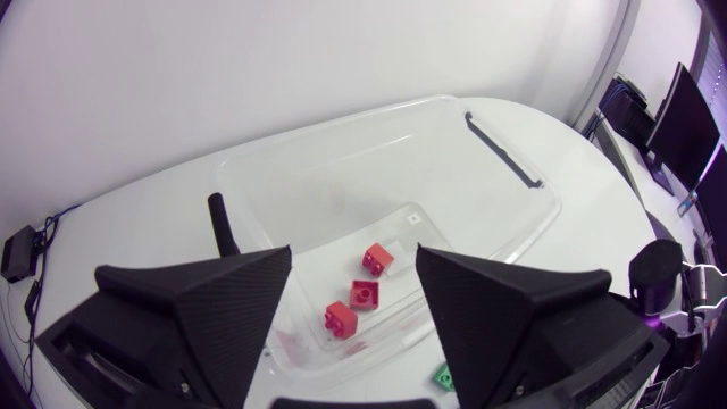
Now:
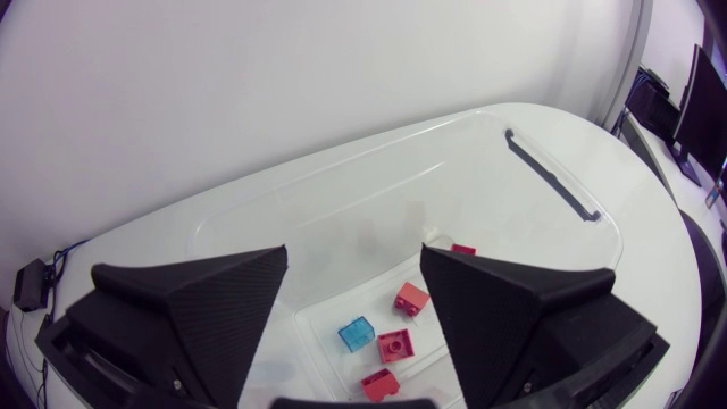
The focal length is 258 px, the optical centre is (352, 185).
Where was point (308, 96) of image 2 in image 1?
[298, 75]
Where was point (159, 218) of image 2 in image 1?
[151, 181]
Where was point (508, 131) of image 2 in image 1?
[467, 113]
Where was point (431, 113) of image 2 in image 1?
[407, 98]
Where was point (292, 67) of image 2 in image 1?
[286, 48]
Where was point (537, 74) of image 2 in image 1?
[514, 72]
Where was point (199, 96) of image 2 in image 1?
[201, 68]
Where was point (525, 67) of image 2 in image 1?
[501, 65]
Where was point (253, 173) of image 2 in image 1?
[242, 142]
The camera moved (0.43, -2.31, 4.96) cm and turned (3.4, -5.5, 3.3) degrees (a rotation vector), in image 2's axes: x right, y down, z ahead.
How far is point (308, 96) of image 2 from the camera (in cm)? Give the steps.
Match in image 1: (298, 75)
Lens distortion: too large to triangulate
Depth by eye ~ 39.0 cm
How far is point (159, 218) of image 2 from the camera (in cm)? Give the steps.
Match in image 1: (151, 181)
Lens distortion: too large to triangulate
Depth by eye ~ 37.2 cm
